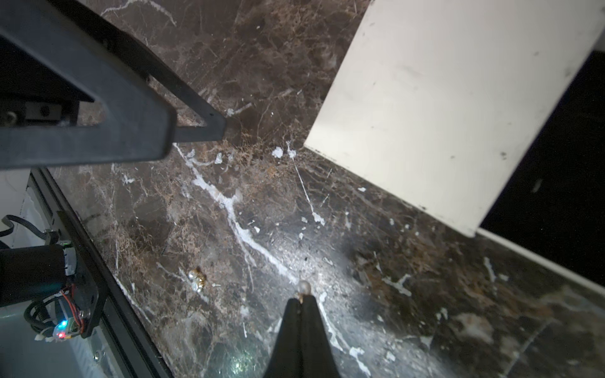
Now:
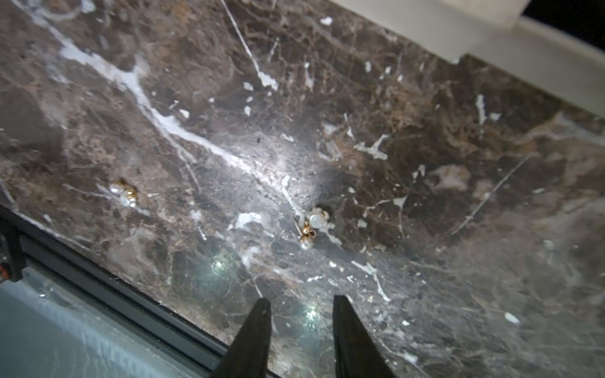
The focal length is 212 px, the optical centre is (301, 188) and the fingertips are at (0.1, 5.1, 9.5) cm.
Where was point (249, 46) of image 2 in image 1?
[309, 195]
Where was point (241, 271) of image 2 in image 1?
out of view
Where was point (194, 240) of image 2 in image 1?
[236, 335]
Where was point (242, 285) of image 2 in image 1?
out of view
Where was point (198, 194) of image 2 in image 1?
[250, 292]
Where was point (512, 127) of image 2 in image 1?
[523, 289]
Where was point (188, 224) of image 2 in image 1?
[236, 318]
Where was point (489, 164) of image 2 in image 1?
[509, 321]
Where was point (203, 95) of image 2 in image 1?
[272, 220]
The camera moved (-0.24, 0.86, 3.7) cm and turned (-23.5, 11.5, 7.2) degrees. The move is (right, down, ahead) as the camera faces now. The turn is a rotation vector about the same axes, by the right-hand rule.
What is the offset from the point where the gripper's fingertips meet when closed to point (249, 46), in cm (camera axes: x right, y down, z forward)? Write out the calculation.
In image 1: (309, 195)
Lens distortion: small, but non-square pixels can throw off triangulation
Depth ≈ 9.7 cm
Right of the camera ≈ -2.4 cm
Down from the camera ≈ -6.1 cm
Offset = (right, down, depth) - fingertips = (-2.4, -6.1, 9.7) - (0.1, 5.1, 9.5) = (-2.5, -11.2, 0.2) cm
Between the fingers? no
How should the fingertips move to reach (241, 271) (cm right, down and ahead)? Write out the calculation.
In image 1: out of view, so can't triangulate
Depth ≈ 14.6 cm
Right of the camera ≈ -4.2 cm
Down from the camera ≈ 5.3 cm
Offset = (right, down, depth) - fingertips = (-4.2, 5.3, 14.6) - (0.1, 5.1, 9.5) = (-4.3, 0.2, 5.1) cm
Between the fingers? no
